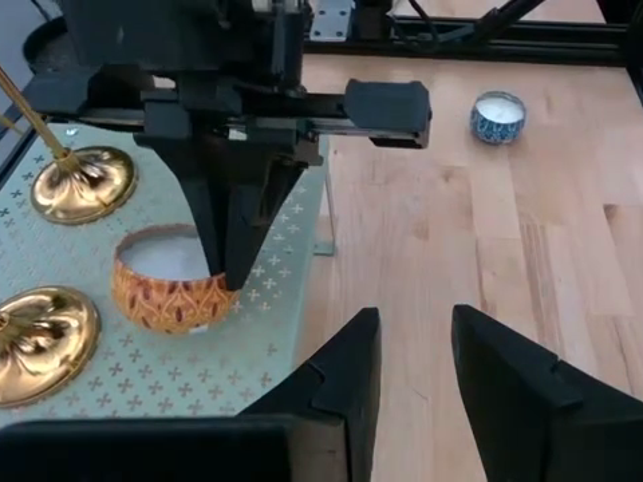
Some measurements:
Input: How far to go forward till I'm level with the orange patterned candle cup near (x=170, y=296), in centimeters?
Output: The forward distance from the fingertips along the tool axis to the orange patterned candle cup near (x=170, y=296) is 7.9 centimeters.
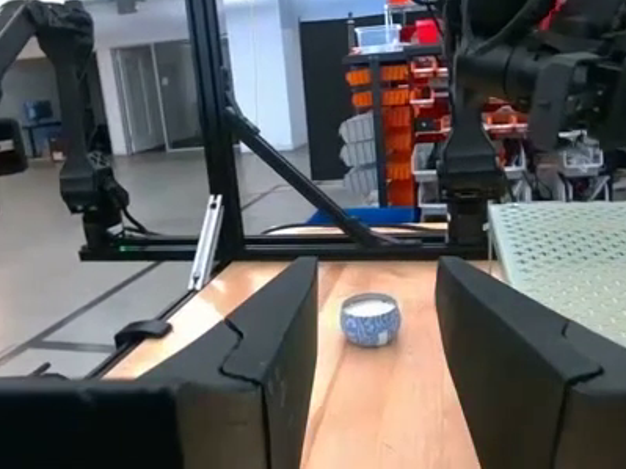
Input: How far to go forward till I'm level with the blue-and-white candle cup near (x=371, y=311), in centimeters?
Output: The forward distance from the fingertips along the tool axis to the blue-and-white candle cup near (x=371, y=311) is 34.6 centimeters.
